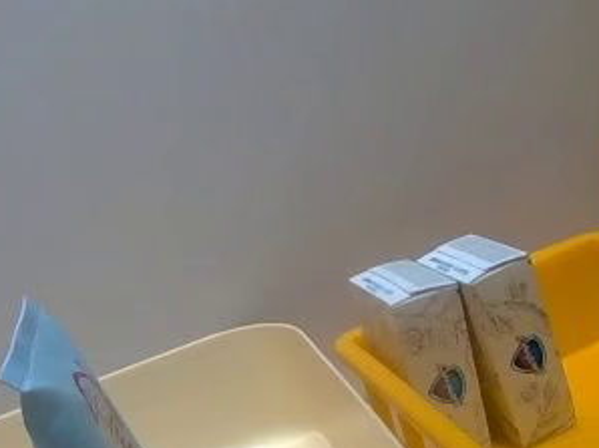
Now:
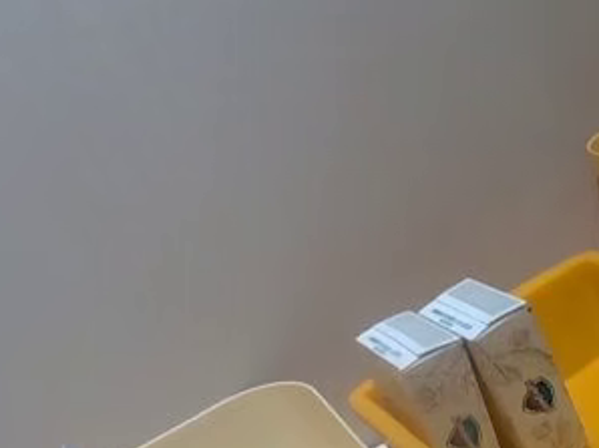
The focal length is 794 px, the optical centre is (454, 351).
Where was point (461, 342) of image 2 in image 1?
[456, 286]
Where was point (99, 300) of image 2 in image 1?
[95, 212]
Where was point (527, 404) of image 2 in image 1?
[516, 361]
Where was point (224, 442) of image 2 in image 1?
[202, 379]
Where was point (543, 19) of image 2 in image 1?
out of view
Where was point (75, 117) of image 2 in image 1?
[96, 21]
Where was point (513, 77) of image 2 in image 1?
[540, 51]
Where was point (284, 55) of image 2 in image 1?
out of view
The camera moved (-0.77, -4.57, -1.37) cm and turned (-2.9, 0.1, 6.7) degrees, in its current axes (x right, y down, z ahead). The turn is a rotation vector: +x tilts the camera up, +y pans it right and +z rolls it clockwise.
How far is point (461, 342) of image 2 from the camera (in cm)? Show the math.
Same point in image 1: (456, 286)
Lens distortion: small
Without the rotation = (456, 286) rotated by (2.9, -0.1, -6.7) degrees = (445, 246)
Disparity in y = 246 - 342 = -96 px
Pixels from centre = 246 - 351 = -105 px
Depth = (focal length * move down - pixels from centre * move ahead) / disparity = (794 * (-4.57) - (-105) * (-1.37)) / (-96) = (-3628.58 - 143.85) / (-96) = -3772.43 / (-96) = 39.3 cm
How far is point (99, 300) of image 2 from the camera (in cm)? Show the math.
Same point in image 1: (95, 212)
Lens distortion: small
Without the rotation = (95, 212) rotated by (2.9, -0.1, -6.7) degrees = (74, 214)
Disparity in y = 214 - 300 = -86 px
Pixels from centre = 214 - 351 = -137 px
Depth = (focal length * move down - pixels from centre * move ahead) / disparity = (794 * (-4.57) - (-137) * (-1.37)) / (-86) = (-3628.58 - 187.69) / (-86) = -3816.27 / (-86) = 44.4 cm
